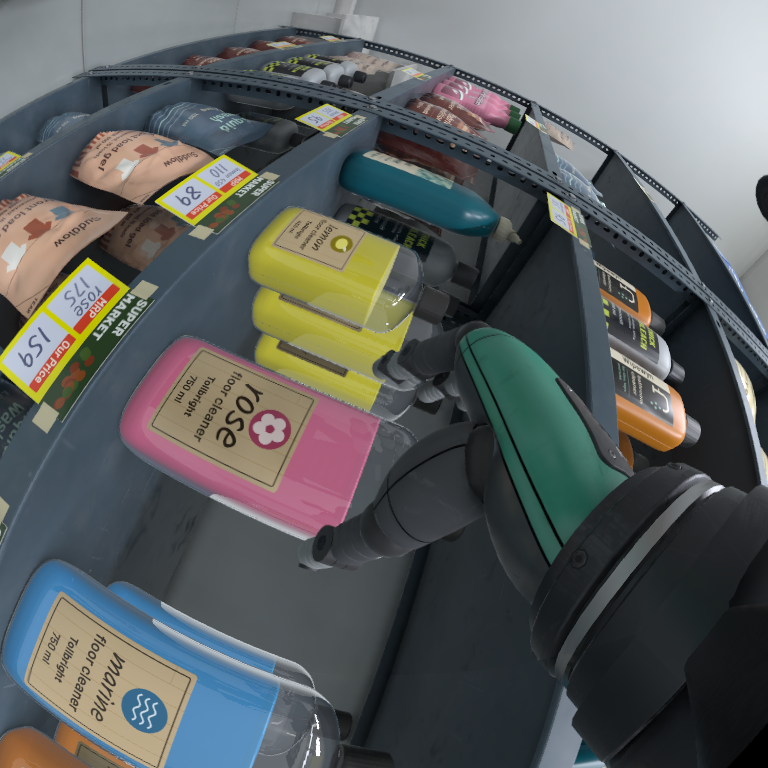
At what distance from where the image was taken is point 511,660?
8.26 inches

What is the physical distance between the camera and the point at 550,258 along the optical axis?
484mm

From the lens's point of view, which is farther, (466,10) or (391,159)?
(466,10)

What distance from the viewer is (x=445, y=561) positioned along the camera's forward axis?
0.42 meters

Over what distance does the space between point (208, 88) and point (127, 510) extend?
2.223ft

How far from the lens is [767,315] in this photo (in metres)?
1.21

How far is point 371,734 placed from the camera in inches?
12.80

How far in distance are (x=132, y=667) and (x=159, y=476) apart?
0.19 meters

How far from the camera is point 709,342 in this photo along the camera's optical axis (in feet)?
1.52

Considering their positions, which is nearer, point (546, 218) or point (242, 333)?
point (242, 333)

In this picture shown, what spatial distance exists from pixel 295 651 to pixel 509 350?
1.600 feet

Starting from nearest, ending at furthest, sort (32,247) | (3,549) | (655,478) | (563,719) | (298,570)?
(655,478)
(3,549)
(563,719)
(32,247)
(298,570)

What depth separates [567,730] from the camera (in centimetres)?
12.2

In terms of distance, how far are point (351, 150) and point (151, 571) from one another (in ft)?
1.82

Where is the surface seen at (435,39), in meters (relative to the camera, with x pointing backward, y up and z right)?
(-1.184, 1.599, 0.239)

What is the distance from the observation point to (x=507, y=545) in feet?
0.25

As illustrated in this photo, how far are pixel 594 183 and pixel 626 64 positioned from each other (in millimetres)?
724

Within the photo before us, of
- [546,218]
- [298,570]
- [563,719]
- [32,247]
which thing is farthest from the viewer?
[546,218]

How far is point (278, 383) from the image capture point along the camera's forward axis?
0.744ft

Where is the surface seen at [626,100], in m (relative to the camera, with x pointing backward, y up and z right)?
(-1.101, 1.319, 1.128)

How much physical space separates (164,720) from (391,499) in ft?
0.55

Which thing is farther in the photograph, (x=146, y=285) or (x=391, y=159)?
(x=391, y=159)

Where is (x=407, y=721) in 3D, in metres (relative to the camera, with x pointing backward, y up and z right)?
(-0.279, -0.359, 0.025)
